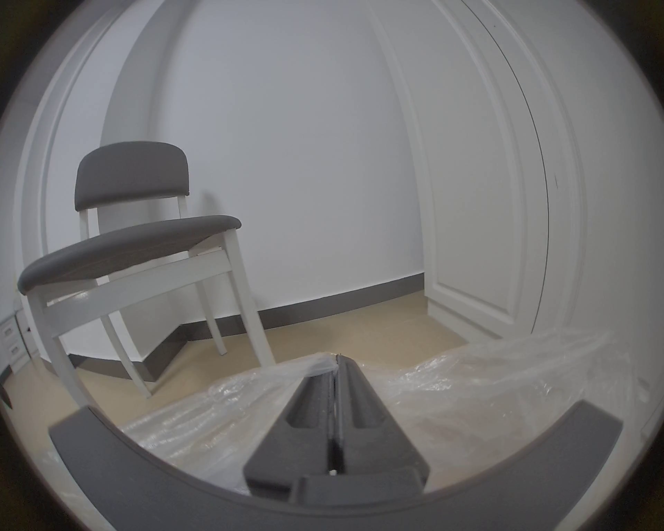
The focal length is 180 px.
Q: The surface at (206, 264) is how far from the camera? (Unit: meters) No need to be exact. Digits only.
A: 0.25
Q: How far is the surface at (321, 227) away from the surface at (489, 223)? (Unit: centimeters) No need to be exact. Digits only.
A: 56
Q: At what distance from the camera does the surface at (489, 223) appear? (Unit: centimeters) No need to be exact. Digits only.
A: 32
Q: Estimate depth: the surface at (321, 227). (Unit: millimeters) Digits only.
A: 707
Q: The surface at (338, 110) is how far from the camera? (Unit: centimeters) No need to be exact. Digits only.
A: 61
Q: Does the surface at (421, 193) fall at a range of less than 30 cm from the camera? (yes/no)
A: no
